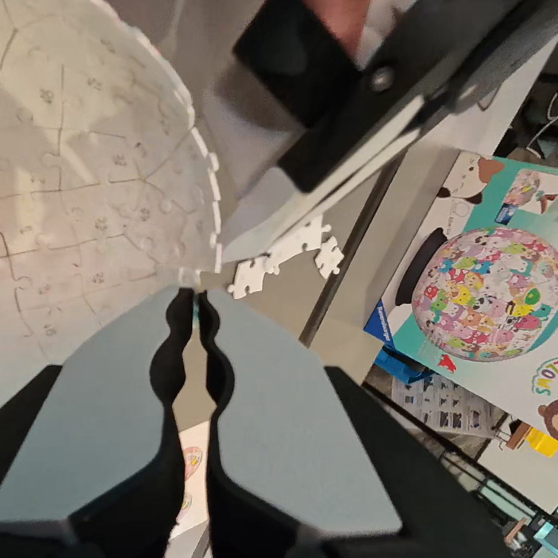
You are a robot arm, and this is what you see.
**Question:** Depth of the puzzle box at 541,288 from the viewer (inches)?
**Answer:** approximately 15.7 inches

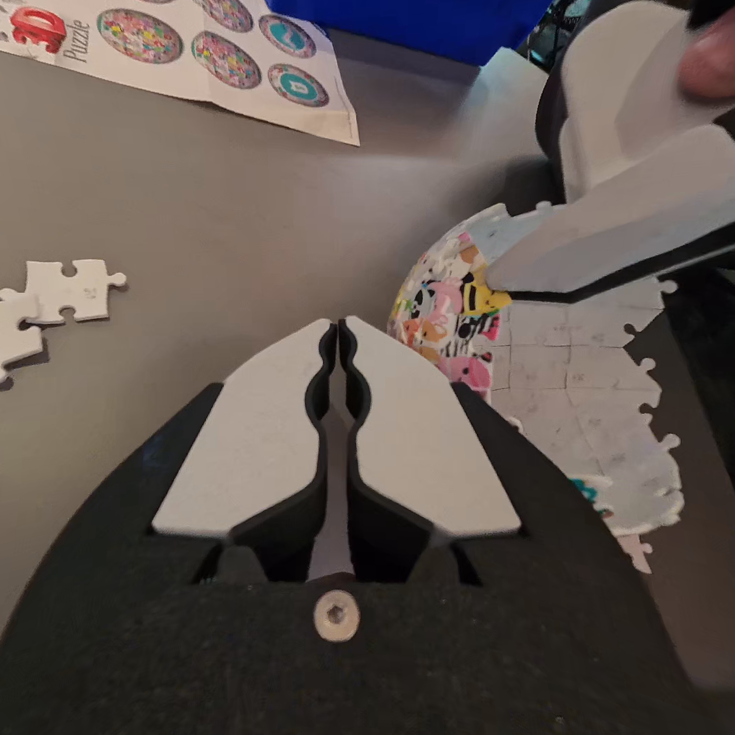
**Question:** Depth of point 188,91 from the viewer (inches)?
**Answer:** approximately 8.3 inches

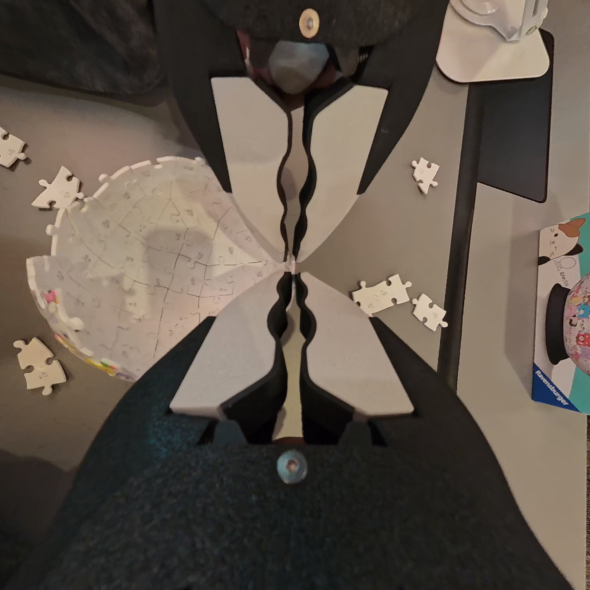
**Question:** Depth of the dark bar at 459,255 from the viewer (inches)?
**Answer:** approximately 10.4 inches

